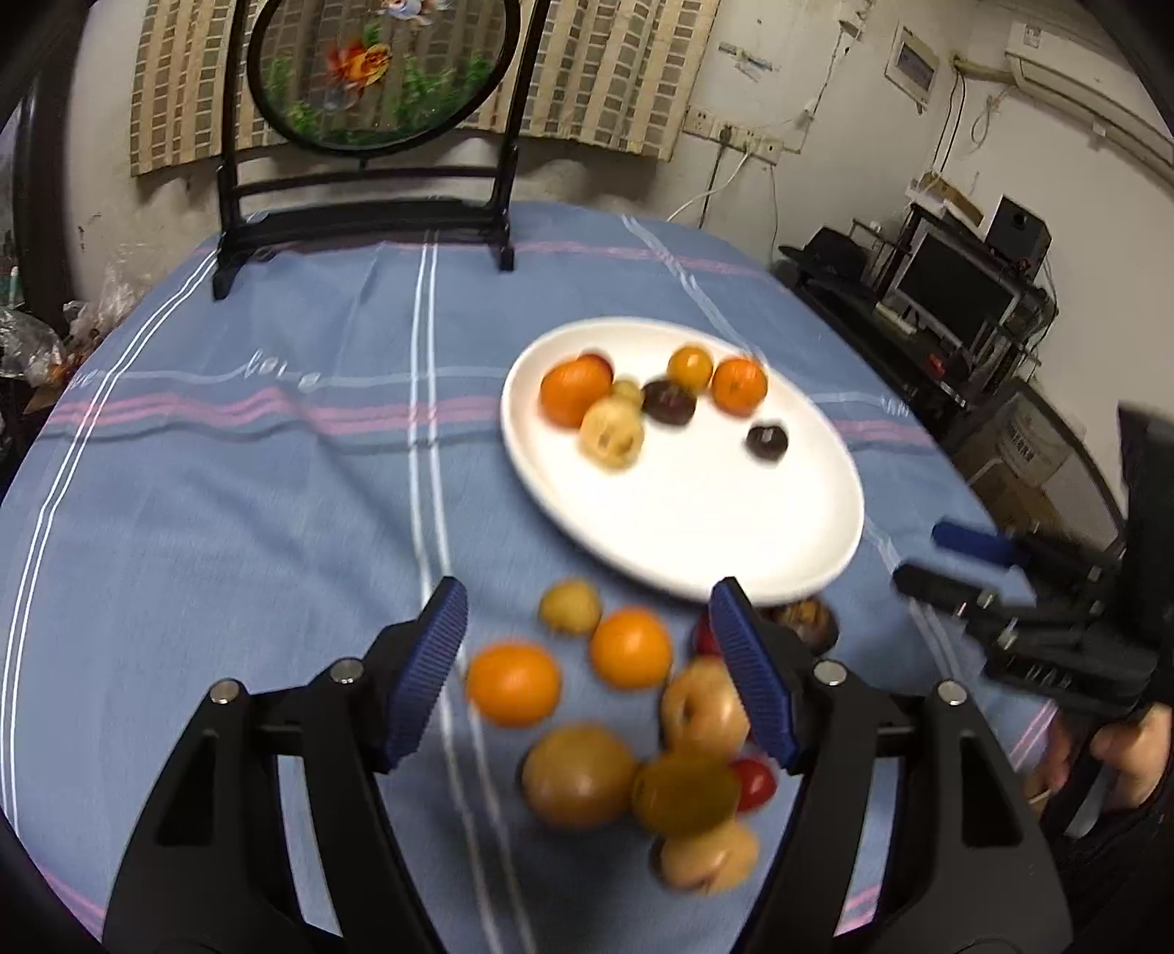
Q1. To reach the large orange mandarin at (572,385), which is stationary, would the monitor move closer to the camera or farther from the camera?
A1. closer

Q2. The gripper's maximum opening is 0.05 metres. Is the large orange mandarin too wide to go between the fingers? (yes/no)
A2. no

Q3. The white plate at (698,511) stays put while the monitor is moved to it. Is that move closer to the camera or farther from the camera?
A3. closer

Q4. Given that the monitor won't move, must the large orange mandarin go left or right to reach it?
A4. right

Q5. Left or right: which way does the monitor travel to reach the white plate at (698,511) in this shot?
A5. left

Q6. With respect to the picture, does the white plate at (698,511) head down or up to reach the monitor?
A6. up

